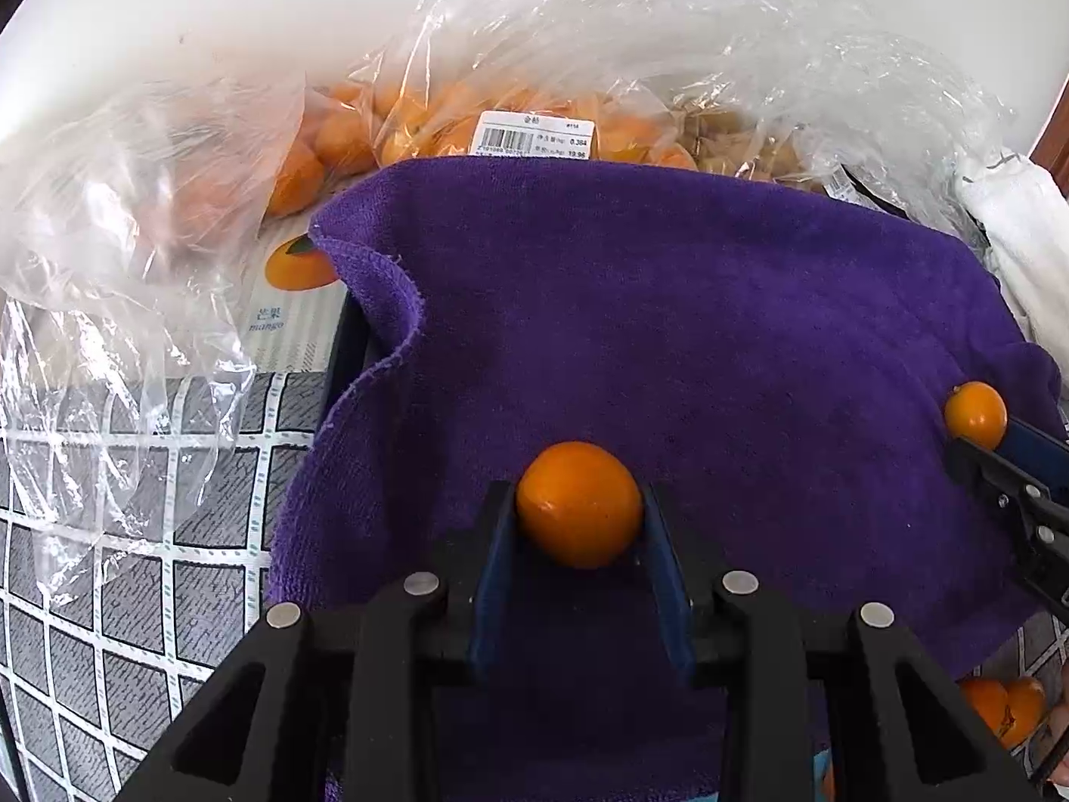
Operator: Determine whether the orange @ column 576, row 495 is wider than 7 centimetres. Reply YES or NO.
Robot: NO
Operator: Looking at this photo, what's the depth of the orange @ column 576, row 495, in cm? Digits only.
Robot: 10.4
